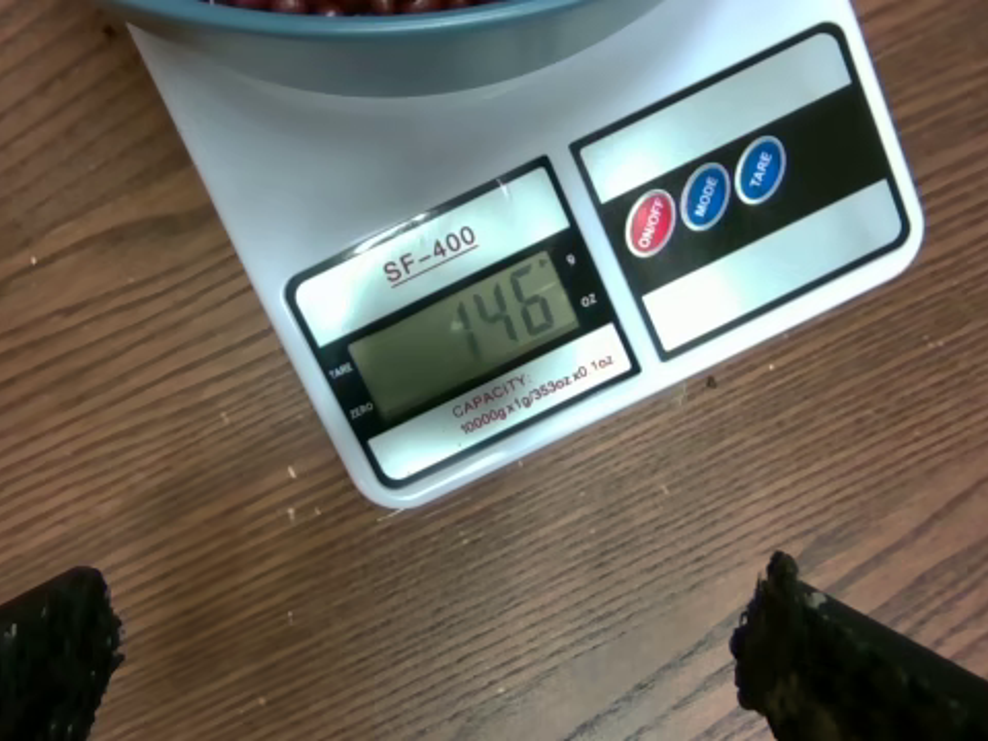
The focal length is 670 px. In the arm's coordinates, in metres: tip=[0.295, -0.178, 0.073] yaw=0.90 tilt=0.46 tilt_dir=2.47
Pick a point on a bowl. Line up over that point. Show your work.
Bowl: pixel (245, 33)
Going straight down, the gripper lands at: (440, 503)
Offset right in the picture ≈ -0.022 m
Offset up in the picture ≈ 0.072 m
Picture right, in the arm's axes = (cos(yaw), sin(yaw)) = (cos(0.90), sin(0.90)) = (0.622, 0.783)
Picture up, in the arm's axes = (-sin(yaw), cos(yaw)) = (-0.783, 0.622)
Move = offset right * picture right + offset up * picture up = -0.022 * (0.622, 0.783) + 0.072 * (-0.783, 0.622) = (-0.070, 0.028) m
New position = tip + move = (0.295, -0.178) + (-0.070, 0.028) = (0.225, -0.150) m
Length of the move = sqrt((-0.070)^2 + 0.028^2) = 0.075 m
Lined up already (within 0.02 m)? 0.075 >= 0.02, so no
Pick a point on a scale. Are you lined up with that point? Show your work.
Scale: pixel (534, 239)
Going straight down, the gripper lands at: (440, 503)
Offset right in the picture ≈ 0.021 m
Offset up in the picture ≈ 0.065 m
Picture right, in the arm's axes = (cos(yaw), sin(yaw)) = (cos(0.90), sin(0.90)) = (0.622, 0.783)
Picture up, in the arm's axes = (-sin(yaw), cos(yaw)) = (-0.783, 0.622)
Move = offset right * picture right + offset up * picture up = 0.021 * (0.622, 0.783) + 0.065 * (-0.783, 0.622) = (-0.038, 0.057) m
New position = tip + move = (0.295, -0.178) + (-0.038, 0.057) = (0.257, -0.121) m
Length of the move = sqrt((-0.038)^2 + 0.057^2) = 0.069 m
Lined up (within 0.02 m)? 0.069 >= 0.02, so no
